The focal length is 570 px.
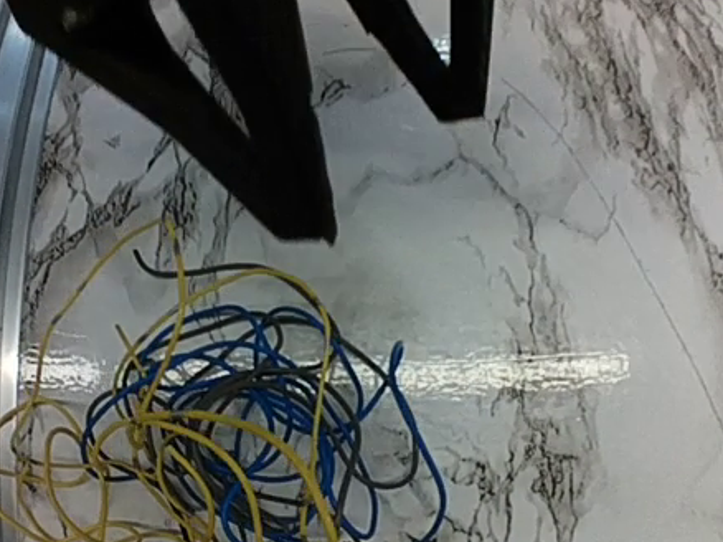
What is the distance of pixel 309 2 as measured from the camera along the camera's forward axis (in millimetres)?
237

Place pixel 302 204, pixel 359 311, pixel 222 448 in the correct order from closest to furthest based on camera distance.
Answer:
pixel 302 204 < pixel 222 448 < pixel 359 311

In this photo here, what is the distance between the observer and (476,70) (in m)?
0.14

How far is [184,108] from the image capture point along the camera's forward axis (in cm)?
10.5

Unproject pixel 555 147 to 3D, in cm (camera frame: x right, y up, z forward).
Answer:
(8.1, 5.1, 22.4)

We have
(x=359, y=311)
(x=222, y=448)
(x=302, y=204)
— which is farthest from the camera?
(x=359, y=311)

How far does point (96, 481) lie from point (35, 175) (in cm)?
13.1

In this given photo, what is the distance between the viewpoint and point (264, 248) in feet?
0.69

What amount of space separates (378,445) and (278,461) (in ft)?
0.12

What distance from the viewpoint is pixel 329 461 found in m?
0.19

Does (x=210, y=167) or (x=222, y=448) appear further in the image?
(x=222, y=448)

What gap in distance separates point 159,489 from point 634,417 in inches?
7.12

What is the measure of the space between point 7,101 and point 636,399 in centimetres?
30.5

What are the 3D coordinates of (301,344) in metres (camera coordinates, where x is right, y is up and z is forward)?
(-0.022, -0.026, 0.202)

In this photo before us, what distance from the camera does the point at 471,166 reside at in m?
0.22

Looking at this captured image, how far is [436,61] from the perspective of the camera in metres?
0.15

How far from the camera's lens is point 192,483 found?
0.601ft

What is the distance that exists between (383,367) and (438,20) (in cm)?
15.3

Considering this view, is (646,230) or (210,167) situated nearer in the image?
(210,167)

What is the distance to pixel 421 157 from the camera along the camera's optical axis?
0.724 ft

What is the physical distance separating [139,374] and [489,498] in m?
0.14

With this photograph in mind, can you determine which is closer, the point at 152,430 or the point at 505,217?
the point at 152,430

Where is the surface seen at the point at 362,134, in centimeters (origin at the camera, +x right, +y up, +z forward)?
(0.1, 5.4, 22.2)
